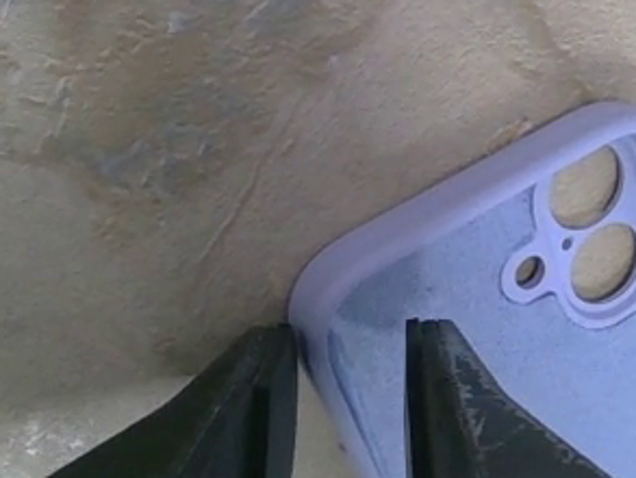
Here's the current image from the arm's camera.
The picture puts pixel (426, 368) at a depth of 11.9 centimetres.
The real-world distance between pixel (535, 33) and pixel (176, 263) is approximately 6.8 centimetres.
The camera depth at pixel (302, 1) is 13.3 centimetres.
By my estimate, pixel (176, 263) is 14.2 centimetres from the camera.
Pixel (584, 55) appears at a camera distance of 15.6 centimetres.
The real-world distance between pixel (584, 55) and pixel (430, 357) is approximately 6.6 centimetres.
